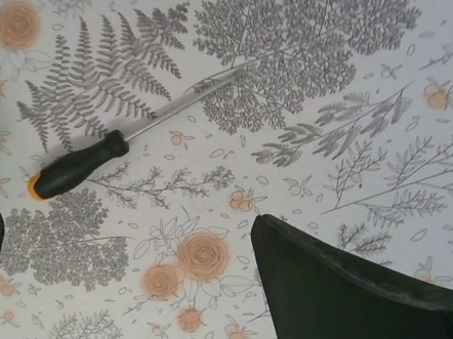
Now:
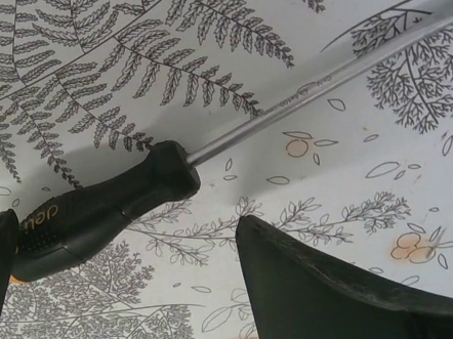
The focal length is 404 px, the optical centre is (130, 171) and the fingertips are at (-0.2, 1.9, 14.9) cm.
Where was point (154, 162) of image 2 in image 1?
[109, 138]
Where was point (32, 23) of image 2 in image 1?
[65, 77]
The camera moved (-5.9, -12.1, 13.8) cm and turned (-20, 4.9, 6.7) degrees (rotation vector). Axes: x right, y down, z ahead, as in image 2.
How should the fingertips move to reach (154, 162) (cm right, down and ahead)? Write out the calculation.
In image 1: (109, 138)
Lens distortion: small
With the camera's turn undone = (109, 138) rotated by (20, -4.9, -6.7) degrees = (57, -10)
Disparity in y = -10 − 162 = -172 px
Pixels from centre = -10 − 171 = -181 px
Depth = (focal length × move down − pixels from centre × move ahead) ÷ disparity = (404 × (-12.1) − (-181) × 13.8) ÷ (-172) = (-4888.4 − (-2497.8)) ÷ (-172) = -2390.6 ÷ (-172) = 13.9 cm
Right of the camera = (x − centre x) × depth ÷ focal length = (154 − 130) × 13.9 ÷ 404 = 0.8 cm
Down from the camera = (y − centre y) × depth ÷ focal length = (162 − 171) × 13.9 ÷ 404 = -0.3 cm
Offset = (right, down, depth) − fingertips = (0.8, -0.3, 13.9) − (-0.2, 1.9, 14.9) = (1.0, -2.2, -1.0) cm
Between the fingers? no
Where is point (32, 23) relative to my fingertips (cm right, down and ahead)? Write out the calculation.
In image 1: (65, 77)
Lens distortion: small
With the camera's turn undone = (65, 77) rotated by (20, -4.9, -6.7) degrees = (-7, -83)
Disparity in y = -83 − 23 = -106 px
Pixels from centre = -83 − 171 = -254 px
Depth = (focal length × move down − pixels from centre × move ahead) ÷ disparity = (404 × (-12.1) − (-254) × 13.8) ÷ (-106) = (-4888.4 − (-3505.2)) ÷ (-106) = -1383.2 ÷ (-106) = 13.0 cm
Right of the camera = (x − centre x) × depth ÷ focal length = (32 − 130) × 13.0 ÷ 404 = -3.2 cm
Down from the camera = (y − centre y) × depth ÷ focal length = (23 − 171) × 13.0 ÷ 404 = -4.8 cm
Offset = (right, down, depth) − fingertips = (-3.2, -4.8, 13.0) − (-0.2, 1.9, 14.9) = (-3.0, -6.7, -1.9) cm
Between the fingers? no
